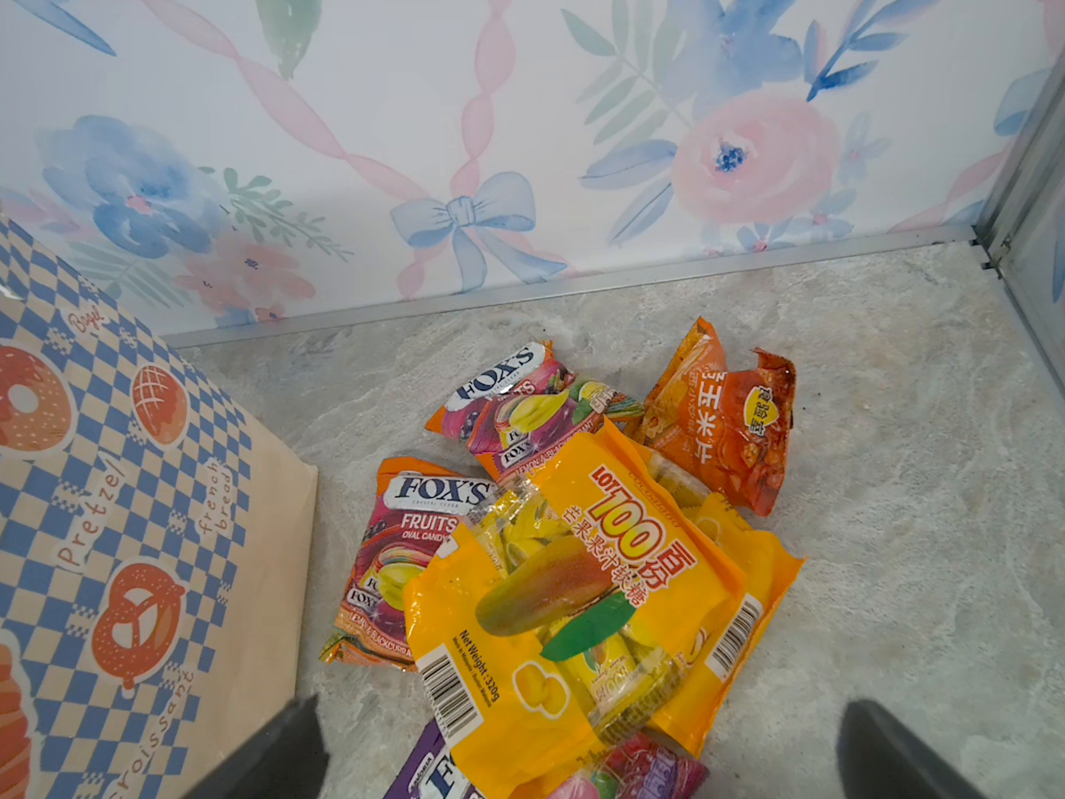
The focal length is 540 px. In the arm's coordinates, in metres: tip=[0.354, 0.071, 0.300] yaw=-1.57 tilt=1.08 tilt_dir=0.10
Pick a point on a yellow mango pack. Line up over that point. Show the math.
Yellow mango pack: at (568, 605)
Spot straight below the gripper: (652, 790)
Error right in the image ≈ -0.037 m
Error up in the image ≈ 0.080 m
Image right, in the arm's axes = (cos(yaw), sin(yaw)) = (cos(-1.57), sin(-1.57)) = (0.001, -1.000)
Image up, in the arm's axes = (-sin(yaw), cos(yaw)) = (1.000, 0.001)
Move = error right × image right + error up × image up = -0.037 × (0.001, -1.000) + 0.080 × (1.000, 0.001) = (0.080, 0.037) m
New position = tip + move = (0.354, 0.071) + (0.080, 0.037) = (0.434, 0.108) m
Distance to move = √(0.080² + 0.037²) = 0.088 m
Lined up already (within 0.02 m)? 0.088 ≥ 0.02, so no
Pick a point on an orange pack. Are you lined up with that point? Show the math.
Orange pack: at (717, 421)
Spot straight below the gripper: (652, 790)
Error right in the image ≈ 0.063 m
Error up in the image ≈ 0.199 m
Image right, in the arm's axes = (cos(yaw), sin(yaw)) = (cos(-1.57), sin(-1.57)) = (0.001, -1.000)
Image up, in the arm's axes = (-sin(yaw), cos(yaw)) = (1.000, 0.001)
Move = error right × image right + error up × image up = 0.063 × (0.001, -1.000) + 0.199 × (1.000, 0.001) = (0.199, -0.063) m
New position = tip + move = (0.354, 0.071) + (0.199, -0.063) = (0.553, 0.008) m
Distance to move = √(0.199² + (-0.063)²) = 0.209 m
Lined up (within 0.02 m)? 0.209 ≥ 0.02, so no
